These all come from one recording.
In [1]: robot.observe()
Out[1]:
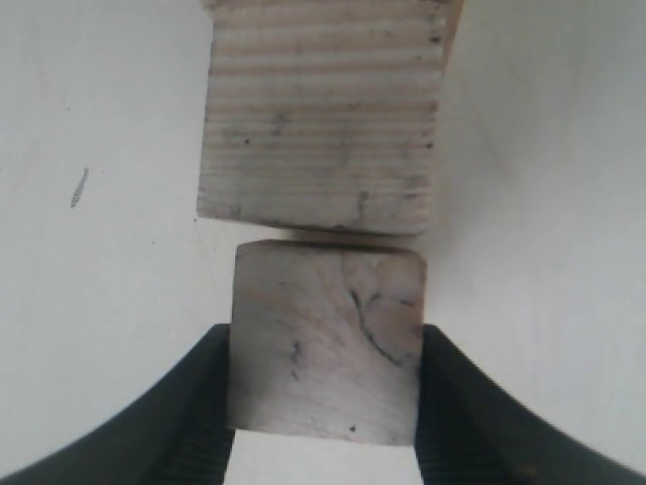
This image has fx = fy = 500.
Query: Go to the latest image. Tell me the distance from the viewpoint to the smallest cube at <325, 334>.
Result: 0.095 m
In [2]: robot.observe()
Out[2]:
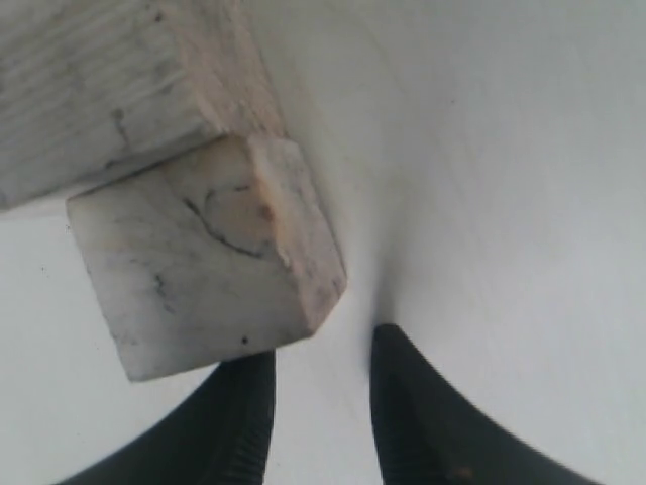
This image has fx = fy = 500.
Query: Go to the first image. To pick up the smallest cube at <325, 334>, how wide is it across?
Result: 0.037 m
